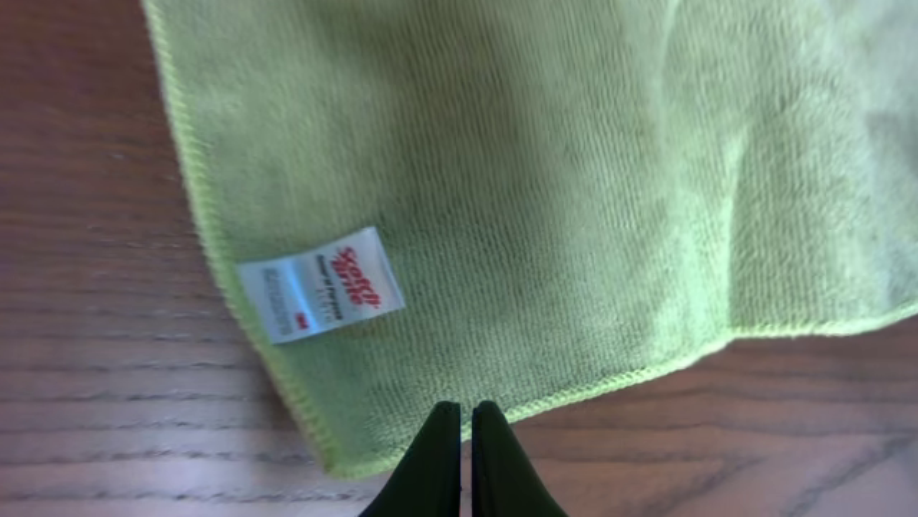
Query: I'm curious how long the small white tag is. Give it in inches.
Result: About 1.3 in.
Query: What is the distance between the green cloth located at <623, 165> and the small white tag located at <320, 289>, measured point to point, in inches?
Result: About 3.8 in.
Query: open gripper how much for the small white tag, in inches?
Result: About 0.8 in.
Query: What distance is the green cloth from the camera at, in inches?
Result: About 5.6 in.
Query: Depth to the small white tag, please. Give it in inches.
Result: About 4.5 in.
